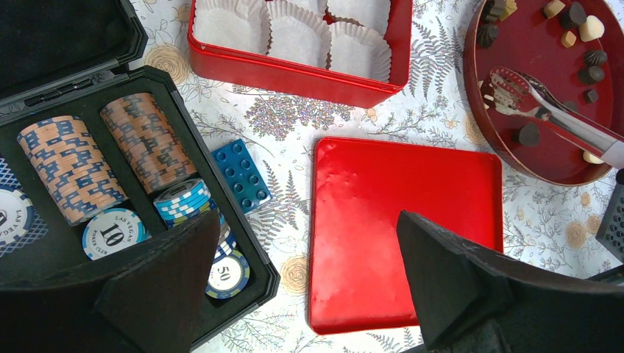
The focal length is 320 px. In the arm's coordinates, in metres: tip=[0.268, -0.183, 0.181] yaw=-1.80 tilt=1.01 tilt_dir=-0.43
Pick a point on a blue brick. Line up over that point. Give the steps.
Blue brick: at (242, 176)
Going straight down, the gripper lands at: (256, 216)
Error right in the image ≈ -0.017 m
Error up in the image ≈ 0.037 m
Image right, in the arm's axes = (cos(yaw), sin(yaw)) = (cos(-1.80), sin(-1.80)) = (-0.227, -0.974)
Image up, in the arm's axes = (-sin(yaw), cos(yaw)) = (0.974, -0.227)
Move = error right · image right + error up · image up = -0.017 · (-0.227, -0.974) + 0.037 · (0.974, -0.227) = (0.040, 0.008) m
New position = tip + move = (0.268, -0.183) + (0.040, 0.008) = (0.308, -0.175) m
Distance to move = √(0.040² + 0.008²) = 0.041 m
Lined up before the move (within 0.02 m)? 0.041 ≥ 0.02, so no
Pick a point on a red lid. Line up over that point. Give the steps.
Red lid: at (371, 235)
Going straight down, the gripper lands at: (256, 216)
Error right in the image ≈ 0.126 m
Error up in the image ≈ -0.020 m
Image right, in the arm's axes = (cos(yaw), sin(yaw)) = (cos(-1.80), sin(-1.80)) = (-0.227, -0.974)
Image up, in the arm's axes = (-sin(yaw), cos(yaw)) = (0.974, -0.227)
Move = error right · image right + error up · image up = 0.126 · (-0.227, -0.974) + (-0.020) · (0.974, -0.227) = (-0.048, -0.118) m
New position = tip + move = (0.268, -0.183) + (-0.048, -0.118) = (0.220, -0.301) m
Distance to move = √((-0.048)² + (-0.118)²) = 0.127 m
Lined up before the move (within 0.02 m)? 0.127 ≥ 0.02, so no
